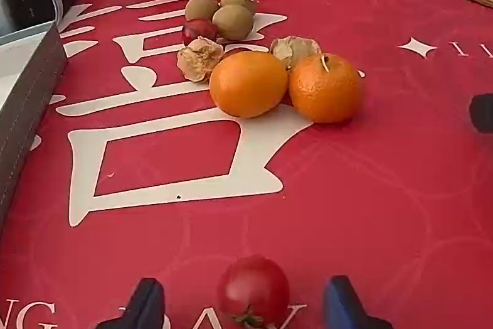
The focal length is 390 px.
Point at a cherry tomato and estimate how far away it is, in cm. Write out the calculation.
Pixel: (254, 292)
Edges: (218, 286), (290, 296)
Span in pixels = sqrt((290 - 218)**2 + (296 - 286)**2) = 73 px
Actual span ~ 2.2 cm
Depth = focal length * actual span / span in pixels = 390 * 2.2 / 73 = 11.8 cm
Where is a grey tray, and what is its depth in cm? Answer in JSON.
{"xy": [13, 151], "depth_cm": 17.7}
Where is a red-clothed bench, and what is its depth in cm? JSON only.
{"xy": [440, 213], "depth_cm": 14.2}
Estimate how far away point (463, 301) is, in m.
0.117
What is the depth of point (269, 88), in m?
0.170
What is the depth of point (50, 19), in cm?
29.9
